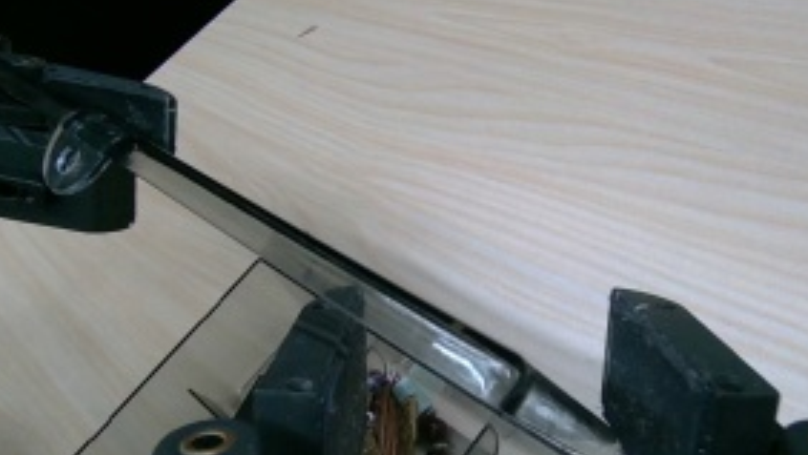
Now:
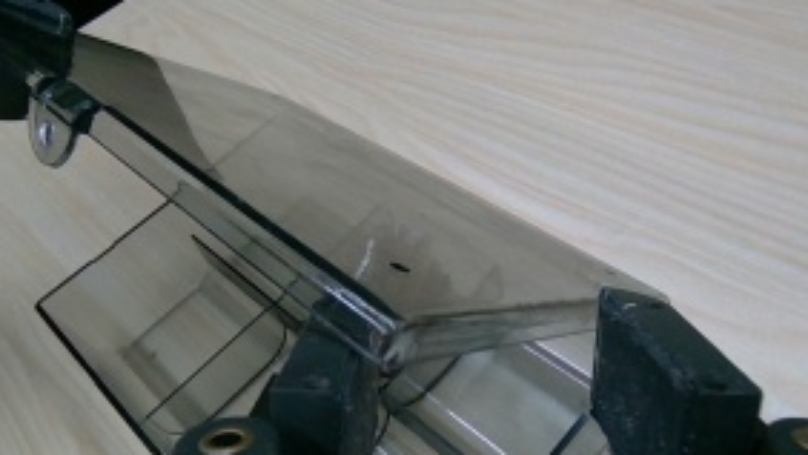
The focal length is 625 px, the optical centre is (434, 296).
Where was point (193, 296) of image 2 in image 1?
hidden
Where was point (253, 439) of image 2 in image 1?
on the gripper
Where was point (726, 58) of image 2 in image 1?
[725, 124]
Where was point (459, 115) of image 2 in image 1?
[449, 215]
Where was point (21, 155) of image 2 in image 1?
[33, 285]
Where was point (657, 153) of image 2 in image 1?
[657, 247]
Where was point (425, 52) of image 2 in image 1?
[411, 141]
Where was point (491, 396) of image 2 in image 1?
out of view
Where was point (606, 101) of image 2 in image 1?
[599, 187]
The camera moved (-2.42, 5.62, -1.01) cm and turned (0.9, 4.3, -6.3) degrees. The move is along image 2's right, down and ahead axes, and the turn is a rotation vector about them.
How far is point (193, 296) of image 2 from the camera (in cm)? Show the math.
Same point in image 1: hidden, so can't triangulate
Estimated depth ≈ 27.5 cm
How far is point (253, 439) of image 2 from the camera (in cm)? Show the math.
Same point in image 1: it moves with the camera, so can't triangulate
Estimated depth ≈ 6.9 cm
